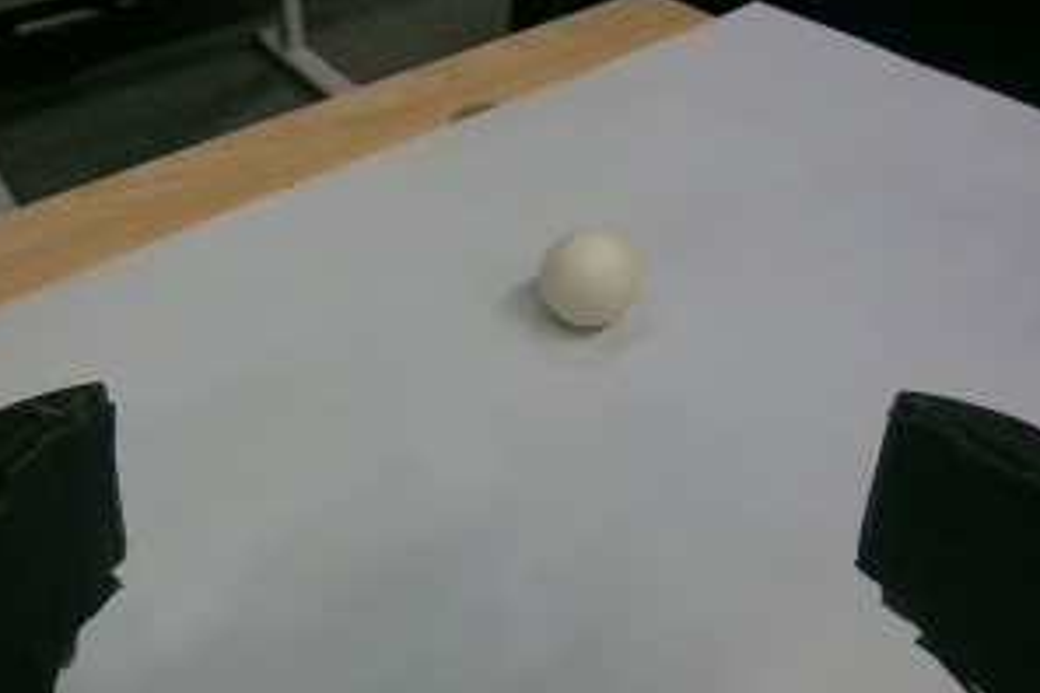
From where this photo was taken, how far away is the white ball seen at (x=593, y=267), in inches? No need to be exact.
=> About 12 in.
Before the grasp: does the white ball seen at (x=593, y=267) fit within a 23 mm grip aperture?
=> Nope.
